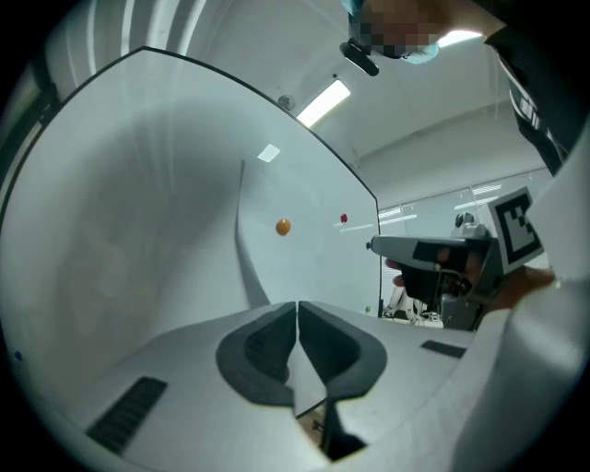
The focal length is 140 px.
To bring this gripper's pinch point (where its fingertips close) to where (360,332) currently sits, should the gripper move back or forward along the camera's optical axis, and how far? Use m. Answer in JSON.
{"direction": "back", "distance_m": 0.051}

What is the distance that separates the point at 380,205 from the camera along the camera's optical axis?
1.965 meters

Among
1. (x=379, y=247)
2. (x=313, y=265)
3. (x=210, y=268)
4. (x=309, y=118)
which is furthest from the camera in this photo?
(x=309, y=118)

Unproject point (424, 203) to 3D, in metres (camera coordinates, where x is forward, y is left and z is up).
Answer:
(1.498, -1.776, 0.433)

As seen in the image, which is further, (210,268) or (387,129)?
(387,129)

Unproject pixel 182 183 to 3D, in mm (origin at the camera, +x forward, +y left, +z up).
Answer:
(172, 175, 78)

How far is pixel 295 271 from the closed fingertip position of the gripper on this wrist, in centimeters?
17.7

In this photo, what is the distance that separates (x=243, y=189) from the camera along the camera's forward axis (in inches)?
9.44

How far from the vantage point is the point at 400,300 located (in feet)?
3.656

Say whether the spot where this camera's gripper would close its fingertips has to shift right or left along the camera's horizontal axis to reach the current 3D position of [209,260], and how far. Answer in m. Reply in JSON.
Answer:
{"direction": "left", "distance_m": 0.137}

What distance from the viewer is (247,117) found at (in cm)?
26.3

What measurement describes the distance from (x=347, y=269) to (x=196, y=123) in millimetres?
525

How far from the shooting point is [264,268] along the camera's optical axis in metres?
0.240

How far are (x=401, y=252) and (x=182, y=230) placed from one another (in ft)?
0.904

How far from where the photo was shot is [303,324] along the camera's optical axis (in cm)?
9.4

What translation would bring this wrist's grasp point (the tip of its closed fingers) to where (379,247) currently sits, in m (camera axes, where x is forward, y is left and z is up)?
(0.032, -0.085, 0.039)

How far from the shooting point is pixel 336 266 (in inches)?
15.03

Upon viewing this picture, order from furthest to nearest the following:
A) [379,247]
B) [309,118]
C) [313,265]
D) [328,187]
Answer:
[309,118]
[328,187]
[313,265]
[379,247]

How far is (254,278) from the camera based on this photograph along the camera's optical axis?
228mm

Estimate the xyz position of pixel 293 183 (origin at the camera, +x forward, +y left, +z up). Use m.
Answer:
(0.325, 0.007, 0.123)

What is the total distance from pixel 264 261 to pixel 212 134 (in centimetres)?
26.4

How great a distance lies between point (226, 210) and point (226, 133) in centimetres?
16.8

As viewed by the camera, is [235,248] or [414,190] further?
[414,190]

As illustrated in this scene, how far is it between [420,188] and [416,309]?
160.2 centimetres

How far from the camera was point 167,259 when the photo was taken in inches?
5.81

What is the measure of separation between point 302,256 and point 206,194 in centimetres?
22.2

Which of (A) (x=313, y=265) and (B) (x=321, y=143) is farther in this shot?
(B) (x=321, y=143)
